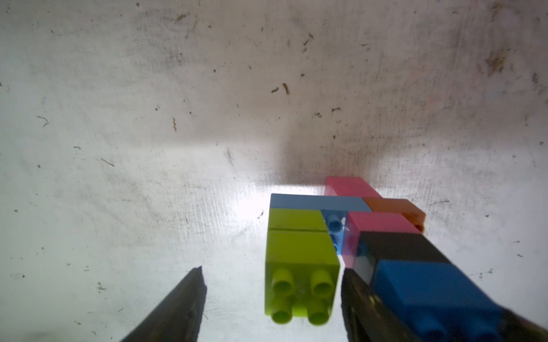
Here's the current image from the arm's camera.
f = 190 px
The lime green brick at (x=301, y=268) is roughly 3 cm across.
